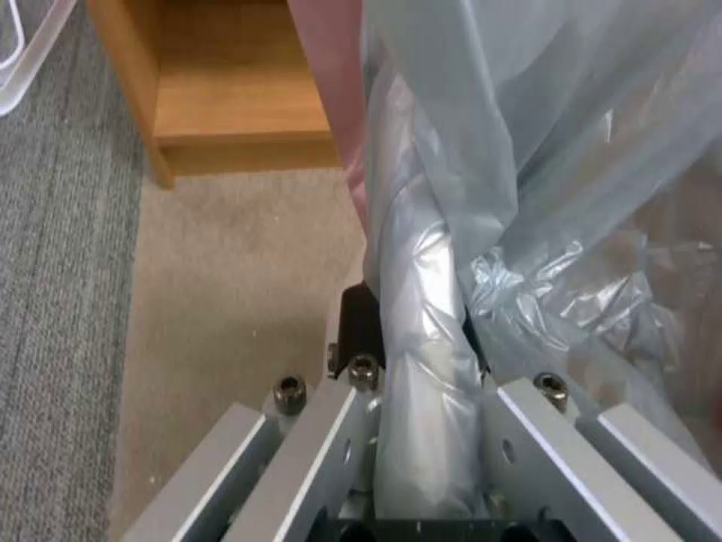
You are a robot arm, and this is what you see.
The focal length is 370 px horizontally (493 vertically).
Q: Tell me if the surface at (30, 41) is nearer to the camera than 840 mm.
A: yes
Q: Tell me if the surface at (300, 344) is nearer to the camera than 320 mm.
A: no
Q: Tell me if the surface at (63, 106) is nearer to the camera than 900 mm.
A: yes
Q: Tell me if the surface at (113, 471) is nearer to the camera than 200 mm.
A: no
